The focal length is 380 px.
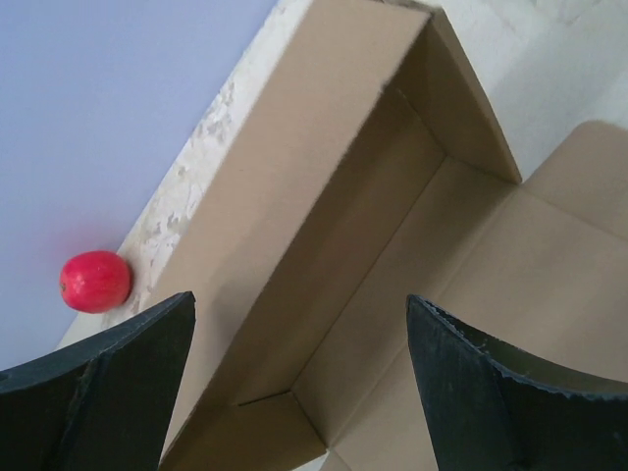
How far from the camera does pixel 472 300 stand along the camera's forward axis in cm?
27.5

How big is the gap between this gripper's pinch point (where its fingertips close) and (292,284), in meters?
0.09

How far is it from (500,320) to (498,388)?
21.1cm

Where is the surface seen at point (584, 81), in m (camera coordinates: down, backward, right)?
(-0.107, -0.258, 0.180)

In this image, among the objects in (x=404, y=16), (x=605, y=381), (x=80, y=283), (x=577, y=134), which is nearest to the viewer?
(x=605, y=381)

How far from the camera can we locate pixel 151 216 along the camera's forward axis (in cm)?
49.4

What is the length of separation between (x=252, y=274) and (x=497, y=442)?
0.10 meters

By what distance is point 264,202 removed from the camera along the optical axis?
15.2cm

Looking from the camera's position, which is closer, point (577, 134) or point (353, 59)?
point (353, 59)

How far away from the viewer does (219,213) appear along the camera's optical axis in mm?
165

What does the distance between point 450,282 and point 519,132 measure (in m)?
0.12

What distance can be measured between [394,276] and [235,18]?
0.33 m

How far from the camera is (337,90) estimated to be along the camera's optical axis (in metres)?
0.14

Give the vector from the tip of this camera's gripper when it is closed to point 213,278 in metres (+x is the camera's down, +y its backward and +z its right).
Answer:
(-0.008, -0.013, -0.037)

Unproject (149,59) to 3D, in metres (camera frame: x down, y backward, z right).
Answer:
(-0.187, -0.394, -0.178)

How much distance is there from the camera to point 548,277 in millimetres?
252

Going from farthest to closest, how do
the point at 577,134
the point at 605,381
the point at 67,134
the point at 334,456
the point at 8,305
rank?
the point at 8,305
the point at 67,134
the point at 334,456
the point at 577,134
the point at 605,381

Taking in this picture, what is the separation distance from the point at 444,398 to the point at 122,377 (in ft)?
0.28

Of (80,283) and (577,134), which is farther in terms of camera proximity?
(80,283)

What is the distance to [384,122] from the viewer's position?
214mm

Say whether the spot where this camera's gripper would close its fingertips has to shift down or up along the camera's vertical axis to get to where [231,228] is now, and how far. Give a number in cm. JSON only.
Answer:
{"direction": "up", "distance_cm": 2.9}

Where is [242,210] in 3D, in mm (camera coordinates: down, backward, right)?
(-12, -157, -32)

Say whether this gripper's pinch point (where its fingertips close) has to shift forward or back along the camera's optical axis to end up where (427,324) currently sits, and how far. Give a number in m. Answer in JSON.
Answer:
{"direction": "back", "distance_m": 0.028}

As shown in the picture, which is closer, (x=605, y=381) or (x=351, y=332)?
(x=605, y=381)

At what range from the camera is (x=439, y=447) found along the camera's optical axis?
11.0 centimetres

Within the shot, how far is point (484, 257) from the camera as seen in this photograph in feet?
0.90

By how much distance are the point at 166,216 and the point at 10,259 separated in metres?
0.18
